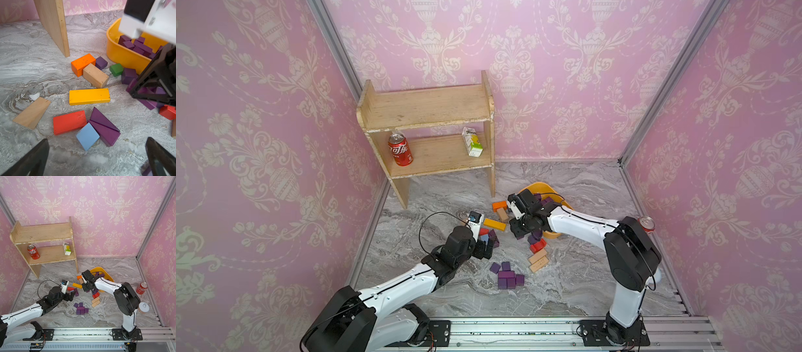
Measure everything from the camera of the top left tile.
**Question:** For alignment with the yellow-orange storage bin located at (122,56), would you move the gripper left or right?
**Answer:** right

**Question:** Check: the light blue block located at (87,136) lies to the left of the end effector? (Y/N)
**Answer:** Y

**Question:** Does the hand's line of travel pass the red block located at (69,122) at a distance of 37mm or less? (Y/N)
**Answer:** N

**Question:** After a 100mm push forward along its pointing axis, is the end effector still shy of the yellow-orange storage bin located at (122,56)? (Y/N)
**Answer:** Y

**Question:** How far does the TCP still need to travel forward to reach the level of the light blue block located at (87,136) (millimeters)? No need to be exact. Number only.
**Answer:** 50

**Question:** The red block located at (69,122) — how far ahead of the fingertips along the approach axis (millimeters)? No need to be exact. Number only.
**Answer:** 77

